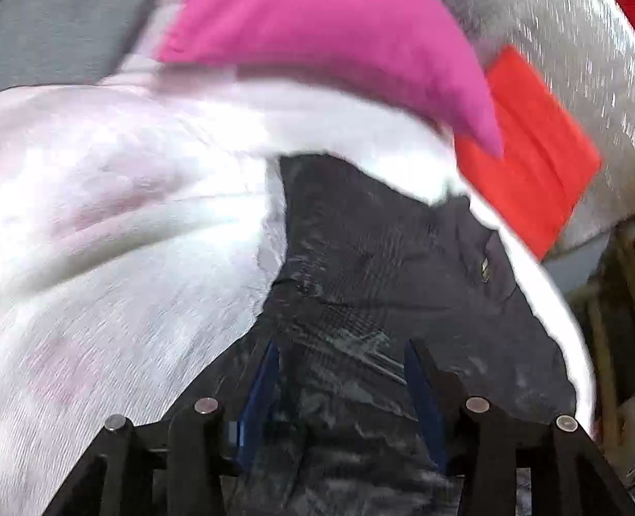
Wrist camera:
1. Is it the case that the white bedspread at [82, 220] is closer to the camera than the point at [581, 233]? True or false?
true
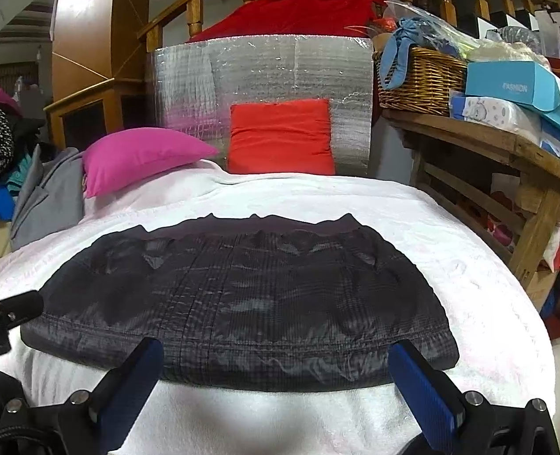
2. Is it the case that the point at [60, 395] is closer to the camera than the point at [62, 223]? True or false?
true
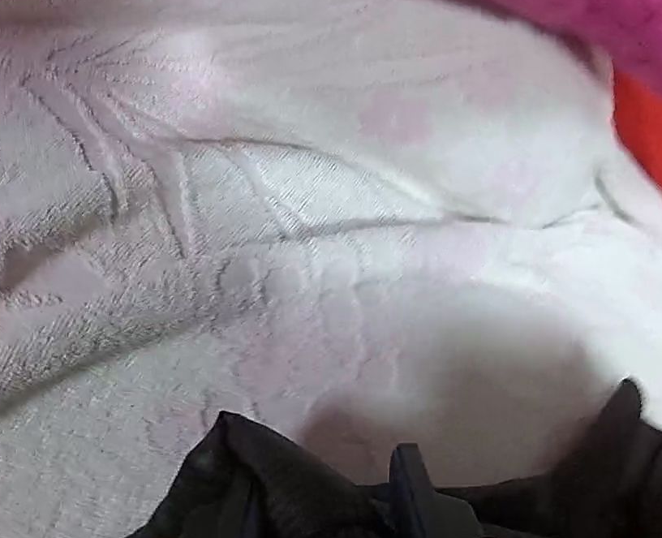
3. Is it the case that the white embossed bedspread at [0, 303] is closer to the camera than the black jacket at [593, 505]? True or false?
true
